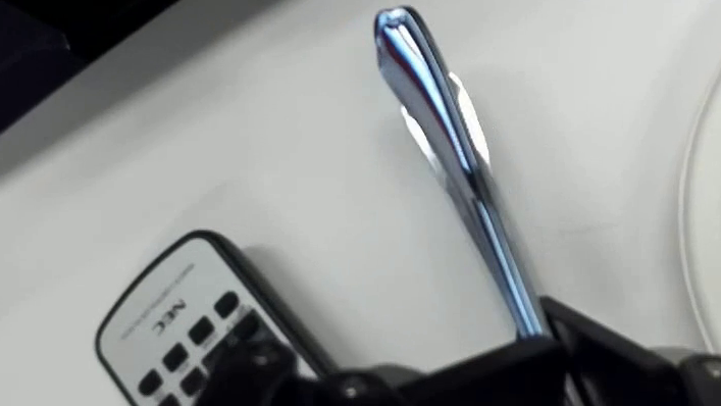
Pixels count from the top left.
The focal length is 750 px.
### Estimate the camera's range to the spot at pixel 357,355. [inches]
8.2 in

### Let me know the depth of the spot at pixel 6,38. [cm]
116.6 cm

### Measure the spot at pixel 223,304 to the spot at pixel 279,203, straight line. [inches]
1.5 in

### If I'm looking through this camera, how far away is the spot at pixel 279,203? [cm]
22.6 cm

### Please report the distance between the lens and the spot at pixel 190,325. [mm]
204 mm

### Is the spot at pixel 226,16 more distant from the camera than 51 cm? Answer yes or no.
No

